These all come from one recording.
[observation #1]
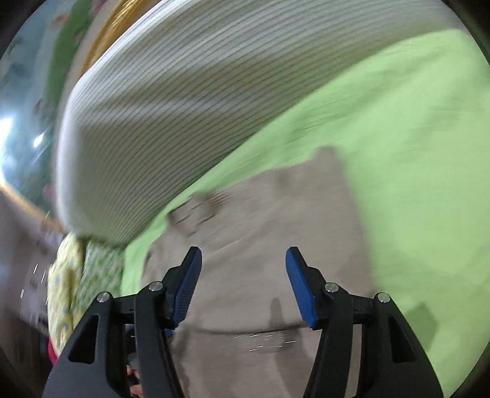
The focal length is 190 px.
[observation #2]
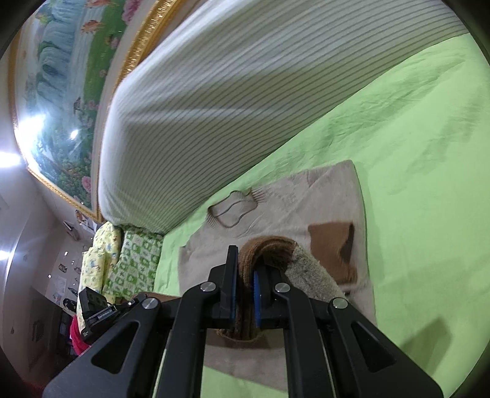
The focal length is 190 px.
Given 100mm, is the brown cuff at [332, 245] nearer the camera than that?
No.
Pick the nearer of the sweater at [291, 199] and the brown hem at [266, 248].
The brown hem.
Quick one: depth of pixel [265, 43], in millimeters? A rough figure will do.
215mm.
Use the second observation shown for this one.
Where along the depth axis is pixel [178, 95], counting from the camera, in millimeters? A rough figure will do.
288mm.
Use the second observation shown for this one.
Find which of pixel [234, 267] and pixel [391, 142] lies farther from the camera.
Pixel [391, 142].
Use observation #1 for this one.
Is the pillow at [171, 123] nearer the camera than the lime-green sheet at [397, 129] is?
No.
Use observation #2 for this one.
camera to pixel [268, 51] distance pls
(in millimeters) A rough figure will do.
226mm.
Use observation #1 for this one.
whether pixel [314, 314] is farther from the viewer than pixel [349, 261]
No.
